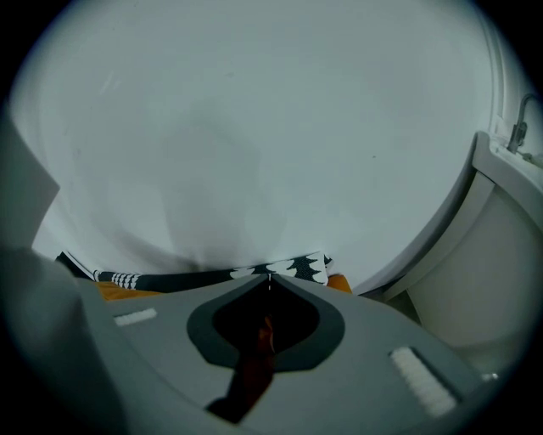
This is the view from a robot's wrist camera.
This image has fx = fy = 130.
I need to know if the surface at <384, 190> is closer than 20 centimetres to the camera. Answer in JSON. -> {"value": true}
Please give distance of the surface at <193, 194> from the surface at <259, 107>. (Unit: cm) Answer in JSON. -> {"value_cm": 9.7}
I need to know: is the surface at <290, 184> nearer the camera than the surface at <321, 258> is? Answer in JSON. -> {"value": true}
